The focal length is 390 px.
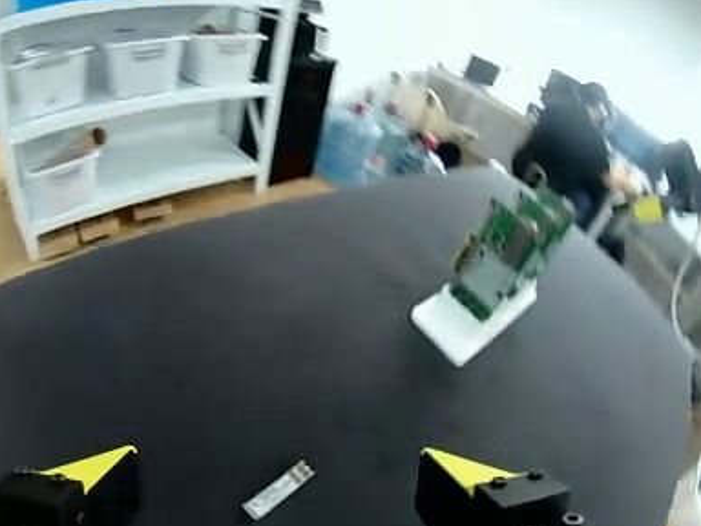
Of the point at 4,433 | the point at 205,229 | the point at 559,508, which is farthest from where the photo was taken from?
the point at 205,229

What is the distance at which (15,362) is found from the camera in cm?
22.2

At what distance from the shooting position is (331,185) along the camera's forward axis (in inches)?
85.15

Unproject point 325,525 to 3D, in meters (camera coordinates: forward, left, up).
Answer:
(0.221, 0.010, -0.180)

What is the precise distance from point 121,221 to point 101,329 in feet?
4.441

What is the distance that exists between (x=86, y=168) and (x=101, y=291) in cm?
114.8

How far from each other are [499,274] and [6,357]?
1.514ft

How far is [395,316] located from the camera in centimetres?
40.4

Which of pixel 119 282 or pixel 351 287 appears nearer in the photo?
pixel 119 282

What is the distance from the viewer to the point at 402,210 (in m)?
0.588

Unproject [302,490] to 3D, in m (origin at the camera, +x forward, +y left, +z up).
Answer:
(0.236, 0.029, -0.160)

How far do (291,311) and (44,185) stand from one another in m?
1.276

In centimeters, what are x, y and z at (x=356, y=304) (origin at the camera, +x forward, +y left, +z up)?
(40.2, -0.7, -4.3)

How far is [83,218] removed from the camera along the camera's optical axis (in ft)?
3.981

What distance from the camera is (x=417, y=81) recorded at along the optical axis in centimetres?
288.1

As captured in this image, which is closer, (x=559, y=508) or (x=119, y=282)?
(x=559, y=508)

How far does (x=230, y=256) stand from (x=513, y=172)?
2061mm

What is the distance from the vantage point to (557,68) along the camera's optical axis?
2321mm

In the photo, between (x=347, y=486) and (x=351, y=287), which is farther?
(x=351, y=287)

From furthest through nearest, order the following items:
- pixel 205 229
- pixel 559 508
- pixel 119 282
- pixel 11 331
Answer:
pixel 205 229 > pixel 119 282 > pixel 11 331 > pixel 559 508

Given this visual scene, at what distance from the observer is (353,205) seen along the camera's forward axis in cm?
55.6

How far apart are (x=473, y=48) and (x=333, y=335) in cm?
356.9

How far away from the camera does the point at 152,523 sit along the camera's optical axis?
0.594 feet
